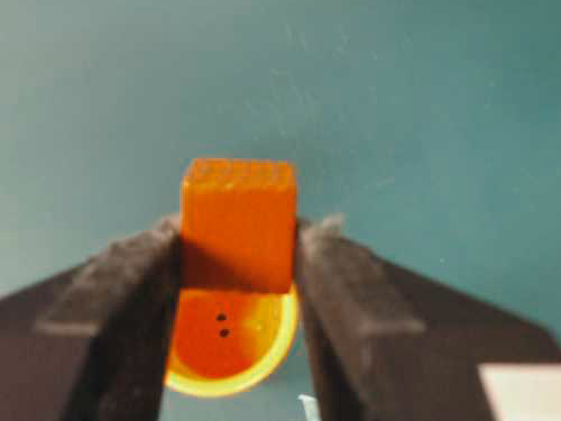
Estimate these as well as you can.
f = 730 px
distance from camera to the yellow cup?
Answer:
25.5 cm.
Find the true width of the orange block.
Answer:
2.1 cm.
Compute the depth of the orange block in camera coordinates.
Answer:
13.7 cm.
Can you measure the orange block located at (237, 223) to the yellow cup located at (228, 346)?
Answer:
12.7 cm.
